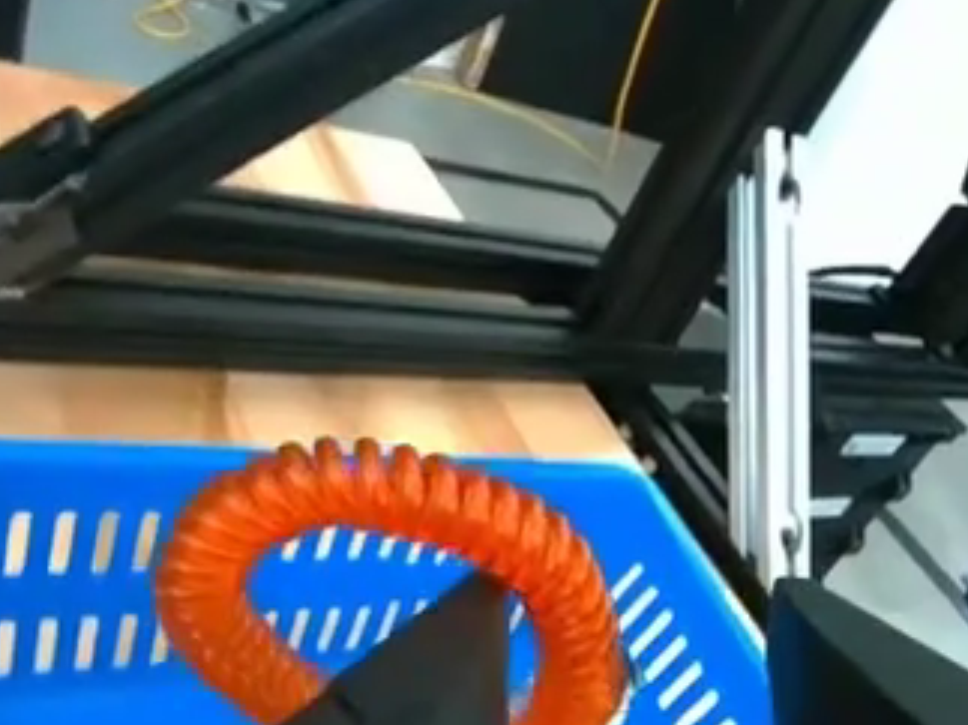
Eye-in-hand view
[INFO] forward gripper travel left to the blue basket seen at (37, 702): 70 mm
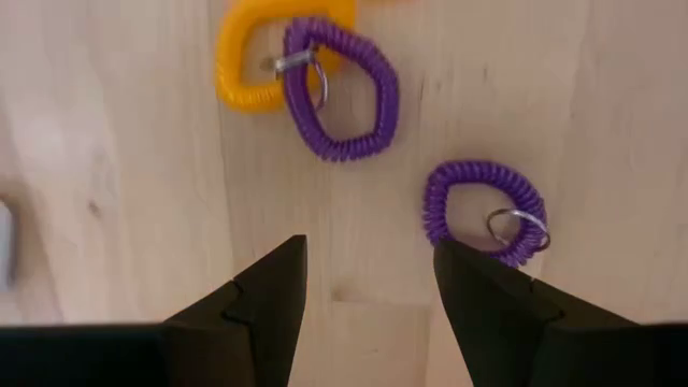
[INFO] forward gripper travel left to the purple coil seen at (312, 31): 33 mm
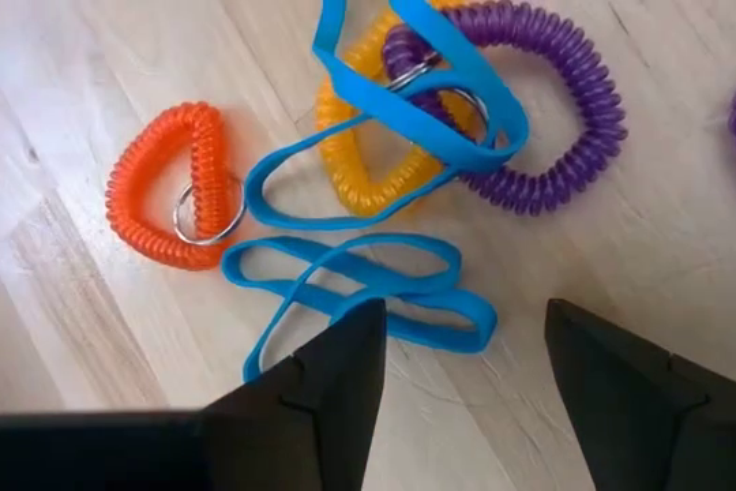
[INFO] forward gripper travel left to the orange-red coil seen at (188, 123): 37 mm
